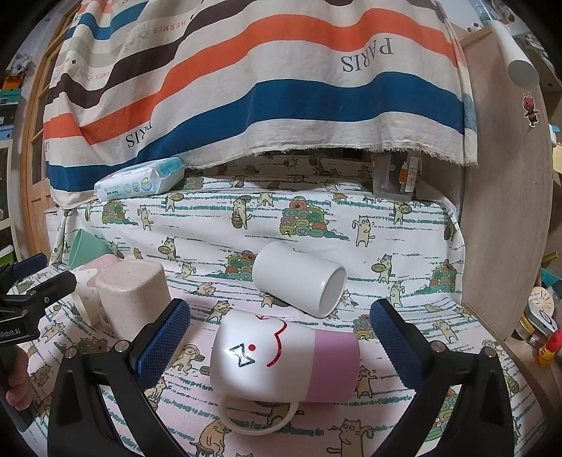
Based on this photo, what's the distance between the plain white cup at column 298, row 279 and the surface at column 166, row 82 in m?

around 0.482 m

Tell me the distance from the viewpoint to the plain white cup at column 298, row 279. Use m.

around 0.269 m

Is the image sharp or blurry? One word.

Sharp

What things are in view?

There are several cups, a cat-print cloth, a striped fabric, a blue-and-white soft pack, assorted clutter at the right, and dark gripper fingers.

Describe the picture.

Cups lie and stand on a surface covered with cat-print cloth, with a striped fabric hanging behind them and gripper fingers in the foreground.

